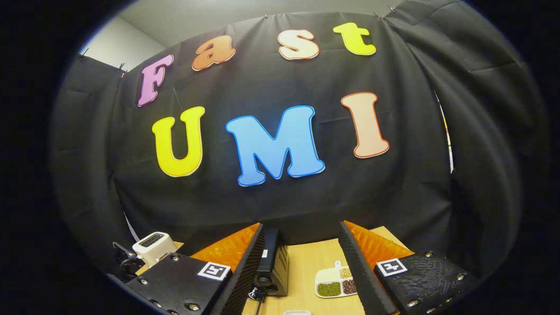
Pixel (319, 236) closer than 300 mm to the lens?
no
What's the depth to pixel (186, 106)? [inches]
Roughly 25.5 in.
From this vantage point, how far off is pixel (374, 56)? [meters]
Somewhere near 0.615 m.
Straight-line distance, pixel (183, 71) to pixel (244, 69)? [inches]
Looks like 13.3 in.
